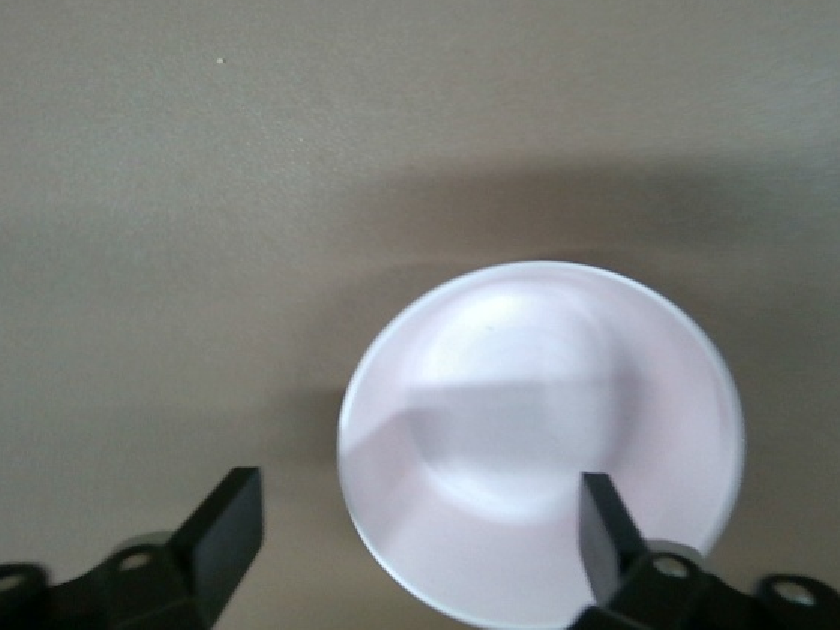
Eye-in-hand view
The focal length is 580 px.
Camera frame question: should the TCP go up or down to point at the white bowl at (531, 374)? -> It's up.
Operator check: the white bowl left or right of TCP? -> Pretty sure it's right.
What depth would a depth sensor at the camera report for the white bowl? [mm] -> Close to 206 mm.
